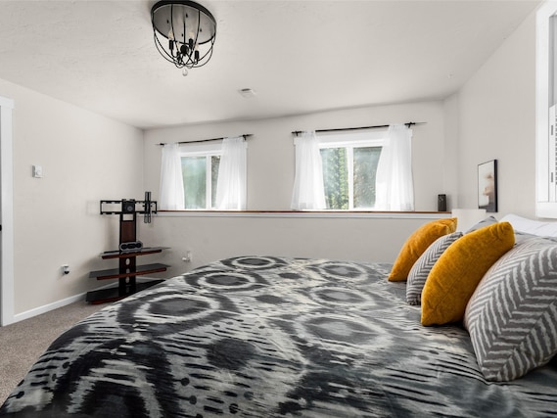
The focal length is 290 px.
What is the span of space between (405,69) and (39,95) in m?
3.81

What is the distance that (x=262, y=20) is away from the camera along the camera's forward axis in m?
1.95

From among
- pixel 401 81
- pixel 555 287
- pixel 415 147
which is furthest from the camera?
pixel 415 147

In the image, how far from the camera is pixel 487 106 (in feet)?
8.55

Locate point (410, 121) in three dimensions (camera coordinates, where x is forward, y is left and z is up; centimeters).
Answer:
(359, -161, 107)

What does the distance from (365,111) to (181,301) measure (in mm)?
3342

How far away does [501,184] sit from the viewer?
7.94 ft

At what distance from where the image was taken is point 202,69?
261 cm

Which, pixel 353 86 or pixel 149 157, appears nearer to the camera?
pixel 353 86

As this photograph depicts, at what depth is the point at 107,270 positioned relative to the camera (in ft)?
12.3

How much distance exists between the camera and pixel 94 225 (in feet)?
12.4

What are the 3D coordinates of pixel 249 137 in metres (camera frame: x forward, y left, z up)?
(4.15, 0.43, 1.03)

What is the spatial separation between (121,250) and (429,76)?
4.09m

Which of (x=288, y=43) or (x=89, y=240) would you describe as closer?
(x=288, y=43)

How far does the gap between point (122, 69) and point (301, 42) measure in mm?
1625

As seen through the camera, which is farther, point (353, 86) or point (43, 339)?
point (353, 86)

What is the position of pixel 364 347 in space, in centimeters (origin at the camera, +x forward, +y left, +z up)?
(91, -27, -43)

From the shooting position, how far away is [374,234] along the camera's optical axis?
11.7ft

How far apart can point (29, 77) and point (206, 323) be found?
3.18 metres

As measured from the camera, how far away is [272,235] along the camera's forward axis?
3.93 m

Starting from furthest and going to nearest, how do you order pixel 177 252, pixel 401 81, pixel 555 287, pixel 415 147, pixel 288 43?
pixel 177 252 > pixel 415 147 > pixel 401 81 > pixel 288 43 > pixel 555 287

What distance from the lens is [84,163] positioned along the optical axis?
3.59 meters

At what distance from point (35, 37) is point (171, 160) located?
2.42 meters
